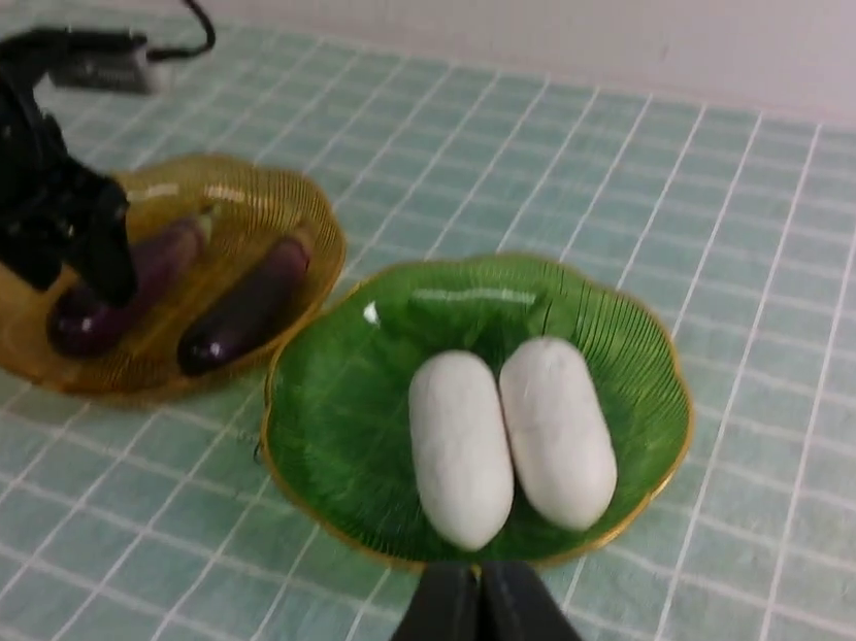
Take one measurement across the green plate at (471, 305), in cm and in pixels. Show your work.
True size ≈ 24.4 cm
Edge pixels: (266, 416), (689, 402)
Apparent size = √((689 - 266)² + (416 - 402)²) = 423 px
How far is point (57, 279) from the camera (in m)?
0.639
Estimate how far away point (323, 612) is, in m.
0.489
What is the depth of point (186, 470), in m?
0.568
